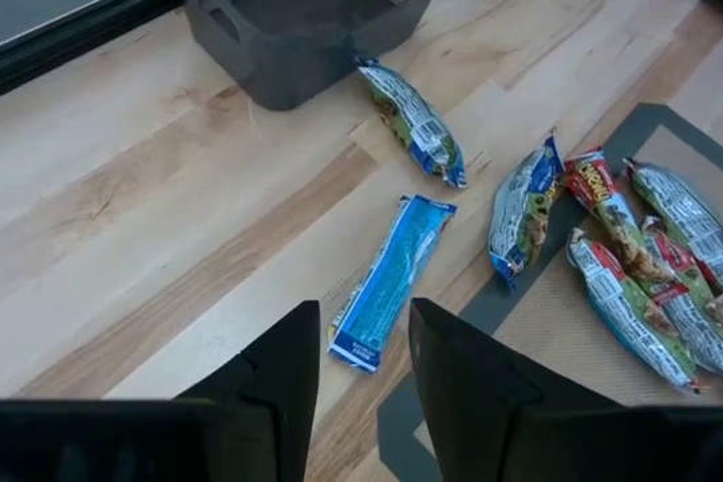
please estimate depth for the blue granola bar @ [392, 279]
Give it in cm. Its depth is about 28.2 cm.
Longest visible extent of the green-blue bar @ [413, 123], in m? Looks like 0.137 m.
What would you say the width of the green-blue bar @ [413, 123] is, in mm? It measures about 34 mm.
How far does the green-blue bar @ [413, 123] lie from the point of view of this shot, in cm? The camera is 32.9 cm from the green-blue bar @ [413, 123].
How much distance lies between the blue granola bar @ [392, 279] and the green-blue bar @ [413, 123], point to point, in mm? Close to 125 mm.
